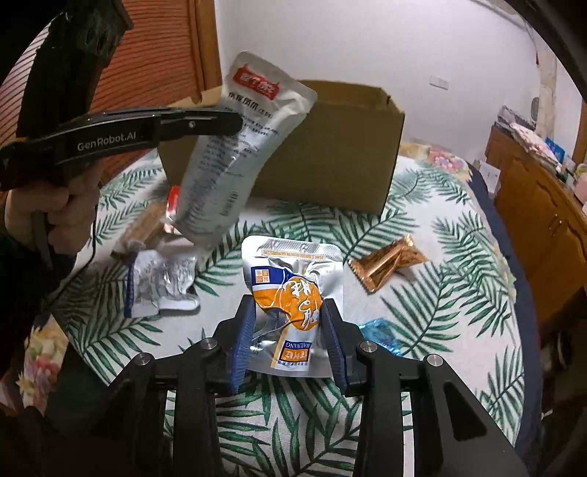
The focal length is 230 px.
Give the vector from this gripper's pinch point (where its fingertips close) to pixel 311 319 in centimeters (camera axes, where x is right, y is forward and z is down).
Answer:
(1.2, -1.4, 0.4)

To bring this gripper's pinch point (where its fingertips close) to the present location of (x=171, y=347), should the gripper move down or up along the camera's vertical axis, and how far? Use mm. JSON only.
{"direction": "down", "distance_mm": 45}

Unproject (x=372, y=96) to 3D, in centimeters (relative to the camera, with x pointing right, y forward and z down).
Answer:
(15.2, 32.3, -26.3)

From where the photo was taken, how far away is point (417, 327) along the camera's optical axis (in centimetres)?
15.1

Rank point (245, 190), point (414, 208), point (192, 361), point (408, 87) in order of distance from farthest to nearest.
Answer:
point (408, 87), point (414, 208), point (245, 190), point (192, 361)

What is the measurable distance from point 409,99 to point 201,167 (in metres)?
1.980

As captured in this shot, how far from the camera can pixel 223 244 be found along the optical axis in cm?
22.4

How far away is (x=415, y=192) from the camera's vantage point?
0.922 ft

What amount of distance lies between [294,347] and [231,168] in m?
0.133

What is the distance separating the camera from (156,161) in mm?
399

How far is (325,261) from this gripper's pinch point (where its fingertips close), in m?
0.036

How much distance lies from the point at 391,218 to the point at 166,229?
10.29 inches

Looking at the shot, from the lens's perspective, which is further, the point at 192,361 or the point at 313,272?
the point at 313,272

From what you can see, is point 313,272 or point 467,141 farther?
point 467,141

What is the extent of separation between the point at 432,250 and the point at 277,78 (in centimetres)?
22.0

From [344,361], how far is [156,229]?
230mm

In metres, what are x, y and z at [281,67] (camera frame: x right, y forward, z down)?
(-0.057, 1.537, -1.533)

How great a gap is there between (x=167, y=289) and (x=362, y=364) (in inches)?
6.41

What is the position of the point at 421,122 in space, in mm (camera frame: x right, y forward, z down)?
(1149, 1485, -1033)

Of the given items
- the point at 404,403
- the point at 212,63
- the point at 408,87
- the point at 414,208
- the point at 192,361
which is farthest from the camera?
the point at 212,63

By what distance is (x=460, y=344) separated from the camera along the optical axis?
133mm

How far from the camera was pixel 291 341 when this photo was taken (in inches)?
4.40

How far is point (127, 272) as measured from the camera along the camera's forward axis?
20.0 centimetres

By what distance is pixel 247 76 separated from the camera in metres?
0.129

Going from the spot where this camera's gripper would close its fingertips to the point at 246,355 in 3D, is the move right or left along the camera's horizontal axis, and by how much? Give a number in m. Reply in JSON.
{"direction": "left", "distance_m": 0.019}

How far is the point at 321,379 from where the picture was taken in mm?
132

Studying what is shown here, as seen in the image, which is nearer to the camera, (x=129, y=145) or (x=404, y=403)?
(x=129, y=145)
